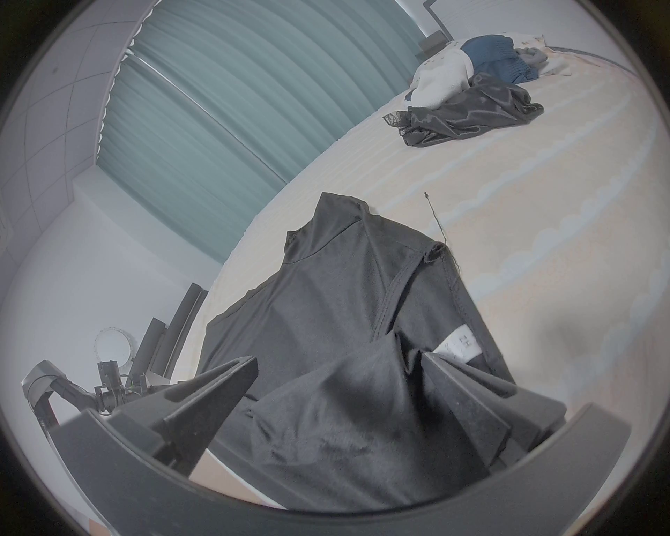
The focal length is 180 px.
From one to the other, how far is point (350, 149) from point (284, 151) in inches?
42.41

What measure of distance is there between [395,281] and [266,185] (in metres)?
1.784

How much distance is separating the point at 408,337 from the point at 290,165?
5.578 feet

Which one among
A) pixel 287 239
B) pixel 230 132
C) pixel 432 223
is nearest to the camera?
pixel 432 223

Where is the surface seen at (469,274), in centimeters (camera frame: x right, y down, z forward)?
(9.6, 0.4, 11.1)

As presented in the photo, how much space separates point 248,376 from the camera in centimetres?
7.8

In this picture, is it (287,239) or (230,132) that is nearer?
(287,239)

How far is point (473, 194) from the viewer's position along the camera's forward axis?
14.1 cm

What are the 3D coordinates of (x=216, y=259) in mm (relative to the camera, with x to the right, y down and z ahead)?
(-1708, -120, 2332)

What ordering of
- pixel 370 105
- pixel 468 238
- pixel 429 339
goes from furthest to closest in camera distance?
1. pixel 370 105
2. pixel 468 238
3. pixel 429 339

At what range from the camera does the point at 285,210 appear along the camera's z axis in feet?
2.243

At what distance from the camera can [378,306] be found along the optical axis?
0.144 m

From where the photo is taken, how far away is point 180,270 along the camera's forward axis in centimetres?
190.4

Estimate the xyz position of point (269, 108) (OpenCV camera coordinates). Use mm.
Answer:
(-515, -1262, 1093)

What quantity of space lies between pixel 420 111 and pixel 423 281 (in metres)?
0.291

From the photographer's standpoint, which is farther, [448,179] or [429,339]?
[448,179]

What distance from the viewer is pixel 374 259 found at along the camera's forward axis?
17.5cm

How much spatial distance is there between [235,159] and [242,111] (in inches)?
17.18

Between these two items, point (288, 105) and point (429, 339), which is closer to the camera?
point (429, 339)

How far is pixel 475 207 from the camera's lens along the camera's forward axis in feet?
0.438

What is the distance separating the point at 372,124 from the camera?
646 millimetres

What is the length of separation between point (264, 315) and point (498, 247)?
0.295 metres

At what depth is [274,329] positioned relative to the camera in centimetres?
22.7
